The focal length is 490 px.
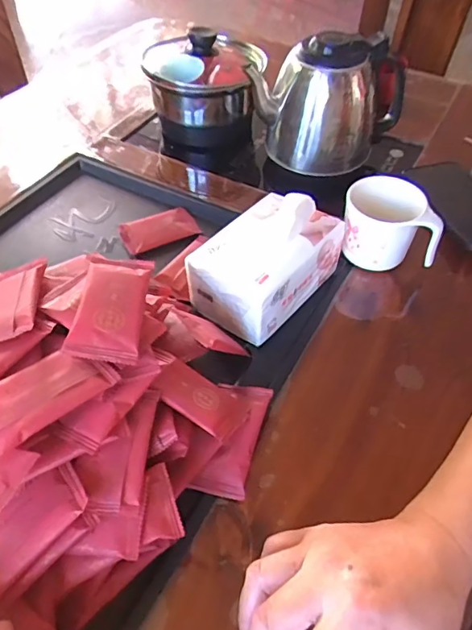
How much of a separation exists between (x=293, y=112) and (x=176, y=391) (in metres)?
0.40

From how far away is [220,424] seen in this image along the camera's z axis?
1.193ft

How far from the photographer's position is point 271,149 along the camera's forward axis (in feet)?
2.02

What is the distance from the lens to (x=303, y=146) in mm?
621

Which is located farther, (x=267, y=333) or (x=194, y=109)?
(x=194, y=109)

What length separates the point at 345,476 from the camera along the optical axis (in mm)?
374

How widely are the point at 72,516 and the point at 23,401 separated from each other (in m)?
0.08

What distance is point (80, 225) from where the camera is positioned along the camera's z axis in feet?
1.89

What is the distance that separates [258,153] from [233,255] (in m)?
0.33

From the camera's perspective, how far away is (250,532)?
0.35 metres

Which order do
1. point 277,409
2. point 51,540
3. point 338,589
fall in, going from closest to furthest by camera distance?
point 338,589 → point 51,540 → point 277,409

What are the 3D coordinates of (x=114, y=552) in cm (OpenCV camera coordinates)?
(-7.5, 14.7, 30.2)

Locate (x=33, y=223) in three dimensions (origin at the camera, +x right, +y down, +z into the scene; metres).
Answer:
(-0.239, -0.108, 0.576)

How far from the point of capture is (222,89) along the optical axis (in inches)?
23.66

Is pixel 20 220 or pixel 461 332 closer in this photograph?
pixel 461 332

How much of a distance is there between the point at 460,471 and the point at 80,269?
326 millimetres

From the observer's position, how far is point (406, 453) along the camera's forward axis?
38.4cm

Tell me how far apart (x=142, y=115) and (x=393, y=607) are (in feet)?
2.08

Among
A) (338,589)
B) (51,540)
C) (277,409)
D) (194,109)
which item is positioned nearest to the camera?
(338,589)

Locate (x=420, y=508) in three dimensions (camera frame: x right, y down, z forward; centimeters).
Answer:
(12.0, 12.7, 31.9)

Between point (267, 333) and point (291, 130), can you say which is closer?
point (267, 333)

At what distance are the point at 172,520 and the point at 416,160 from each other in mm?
566

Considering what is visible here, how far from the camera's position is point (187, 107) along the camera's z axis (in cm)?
64.6
